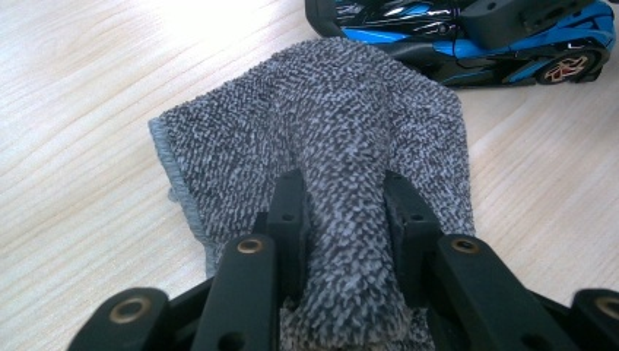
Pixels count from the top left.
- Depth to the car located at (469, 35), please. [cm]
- It's 14 centimeters away.
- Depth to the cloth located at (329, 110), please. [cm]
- It's 9 centimeters away.
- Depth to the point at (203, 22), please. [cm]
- It's 18 centimeters away.
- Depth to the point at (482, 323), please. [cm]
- It's 5 centimeters away.
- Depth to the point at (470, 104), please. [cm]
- It's 16 centimeters away.
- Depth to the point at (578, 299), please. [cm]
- It's 5 centimeters away.
